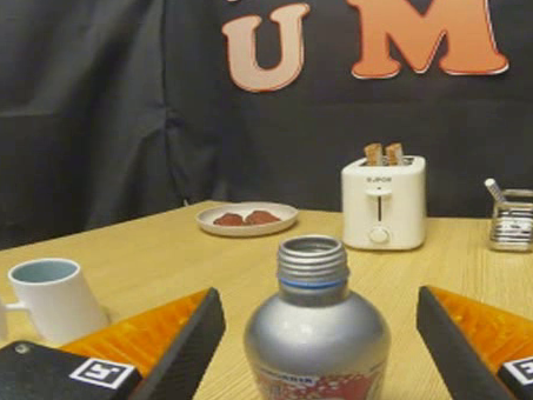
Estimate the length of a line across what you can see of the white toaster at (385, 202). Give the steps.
True span ≈ 13.0 cm
Edge pixels: (342, 202), (424, 202)
Span in pixels = 424 − 342 = 82 px
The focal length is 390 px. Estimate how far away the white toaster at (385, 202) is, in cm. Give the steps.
Depth = focal length × true span / span in pixels = 390 × 13.0 / 82 = 61.8 cm
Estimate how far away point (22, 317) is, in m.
0.328
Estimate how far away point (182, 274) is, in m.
0.517
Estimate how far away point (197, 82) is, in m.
1.119
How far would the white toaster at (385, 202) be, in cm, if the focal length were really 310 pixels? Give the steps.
Depth = focal length × true span / span in pixels = 310 × 13.0 / 82 = 49.1 cm
